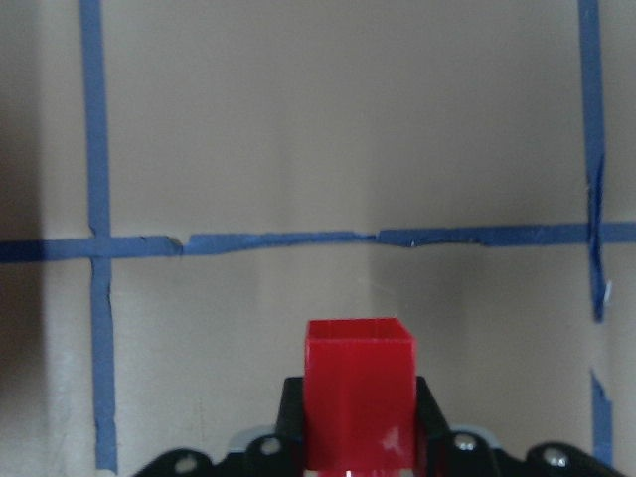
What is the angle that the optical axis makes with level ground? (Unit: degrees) 89°.
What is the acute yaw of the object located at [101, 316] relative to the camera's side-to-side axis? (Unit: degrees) 89°.
